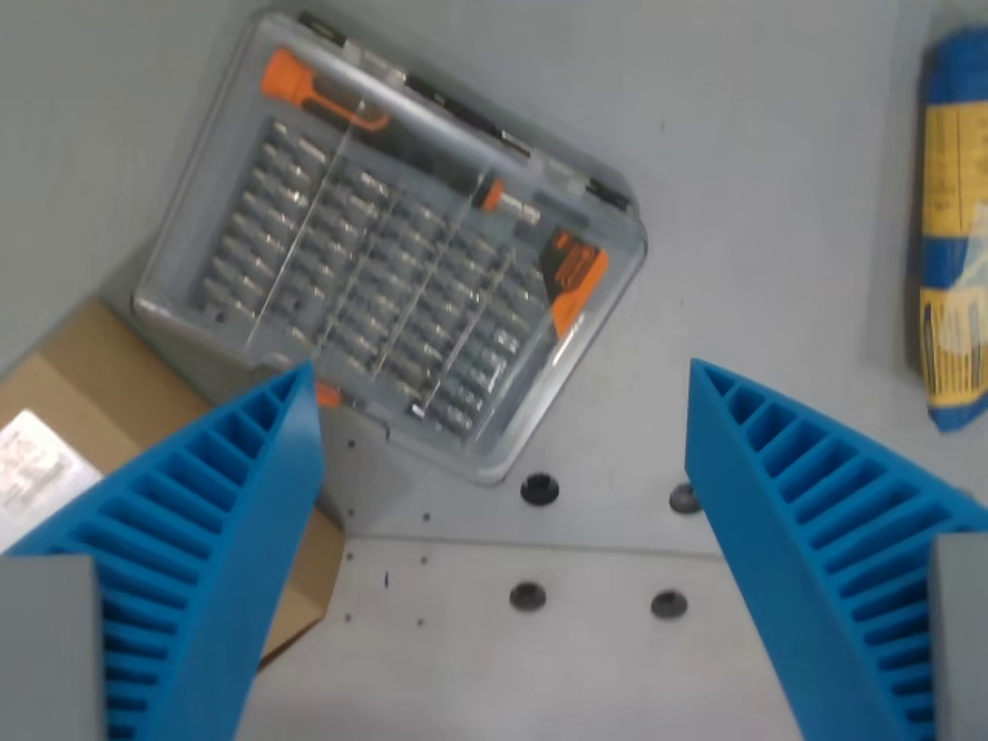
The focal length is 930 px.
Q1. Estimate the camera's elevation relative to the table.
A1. 37.9 centimetres

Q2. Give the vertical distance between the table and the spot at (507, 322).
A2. 2.1 centimetres

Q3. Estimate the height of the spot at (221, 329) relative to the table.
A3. 1.7 centimetres

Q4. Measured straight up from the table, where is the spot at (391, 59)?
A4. 0.0 centimetres

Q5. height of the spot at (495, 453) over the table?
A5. 2.3 centimetres

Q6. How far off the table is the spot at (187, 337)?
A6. 1.6 centimetres

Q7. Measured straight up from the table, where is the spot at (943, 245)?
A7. 2.3 centimetres

